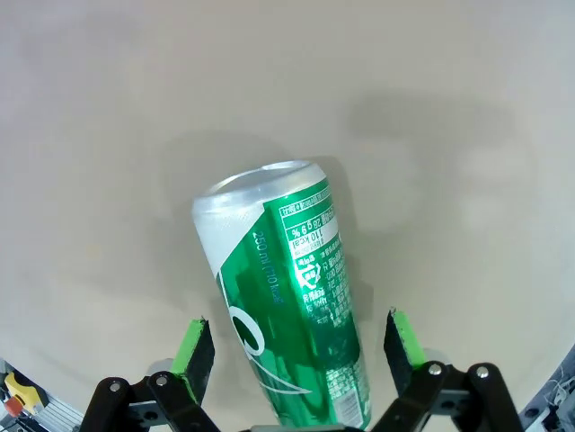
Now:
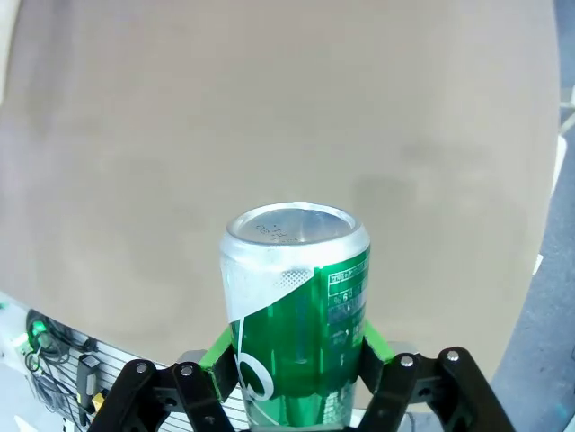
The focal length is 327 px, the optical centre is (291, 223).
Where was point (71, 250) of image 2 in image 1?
out of view
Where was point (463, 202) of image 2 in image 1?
[482, 301]
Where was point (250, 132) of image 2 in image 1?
[108, 109]
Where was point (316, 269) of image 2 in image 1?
moved
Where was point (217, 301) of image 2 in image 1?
[80, 351]
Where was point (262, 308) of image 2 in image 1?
moved
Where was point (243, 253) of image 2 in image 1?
moved
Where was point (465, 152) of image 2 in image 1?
[516, 215]
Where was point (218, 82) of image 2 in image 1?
[78, 15]
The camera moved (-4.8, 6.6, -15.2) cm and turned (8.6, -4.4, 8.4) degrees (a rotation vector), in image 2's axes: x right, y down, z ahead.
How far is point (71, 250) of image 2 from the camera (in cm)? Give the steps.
Same point in image 1: out of view, so can't triangulate
Depth by eye ≈ 38.0 cm
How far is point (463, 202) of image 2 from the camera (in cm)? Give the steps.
Same point in image 1: (482, 301)
Lens distortion: too large to triangulate
Depth by eye ≈ 28.4 cm
